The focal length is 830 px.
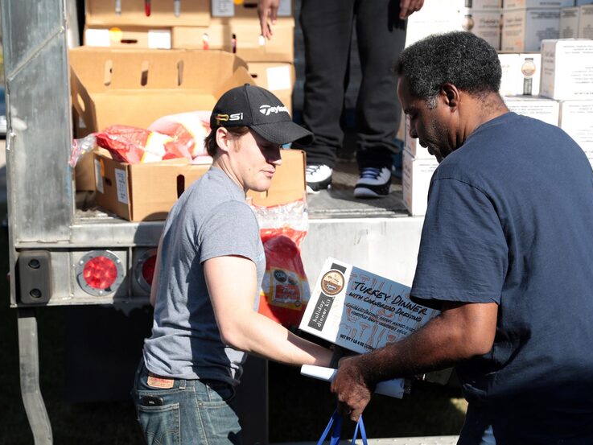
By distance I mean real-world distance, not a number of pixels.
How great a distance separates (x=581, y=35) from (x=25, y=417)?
3.26 m

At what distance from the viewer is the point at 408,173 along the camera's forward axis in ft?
10.7

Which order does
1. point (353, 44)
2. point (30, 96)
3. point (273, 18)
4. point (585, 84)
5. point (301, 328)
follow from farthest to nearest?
point (353, 44), point (273, 18), point (585, 84), point (30, 96), point (301, 328)

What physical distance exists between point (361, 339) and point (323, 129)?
6.03 ft

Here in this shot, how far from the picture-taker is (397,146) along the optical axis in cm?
393

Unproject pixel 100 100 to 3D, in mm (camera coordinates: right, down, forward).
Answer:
(-820, -509, 3487)

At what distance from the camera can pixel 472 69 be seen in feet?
6.20

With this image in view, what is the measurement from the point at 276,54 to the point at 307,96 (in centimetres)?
39

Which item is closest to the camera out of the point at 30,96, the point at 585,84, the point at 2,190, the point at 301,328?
the point at 301,328

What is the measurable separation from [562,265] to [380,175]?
1.80 metres

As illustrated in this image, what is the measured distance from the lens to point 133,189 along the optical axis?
2.82m

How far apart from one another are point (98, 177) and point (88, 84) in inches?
23.5

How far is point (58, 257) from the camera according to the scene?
2.70m

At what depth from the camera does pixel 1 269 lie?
6.79 metres

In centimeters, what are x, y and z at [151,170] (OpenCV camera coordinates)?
(-50, -18, 288)

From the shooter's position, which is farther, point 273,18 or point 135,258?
point 273,18

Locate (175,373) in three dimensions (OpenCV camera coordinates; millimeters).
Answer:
(-314, 393, 2162)

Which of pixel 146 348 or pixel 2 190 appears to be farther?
pixel 2 190

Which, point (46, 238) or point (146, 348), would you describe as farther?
point (46, 238)

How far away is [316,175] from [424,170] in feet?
2.14

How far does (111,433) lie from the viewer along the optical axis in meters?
4.02

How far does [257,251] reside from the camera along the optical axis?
211 cm

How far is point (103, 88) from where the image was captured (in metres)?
3.62
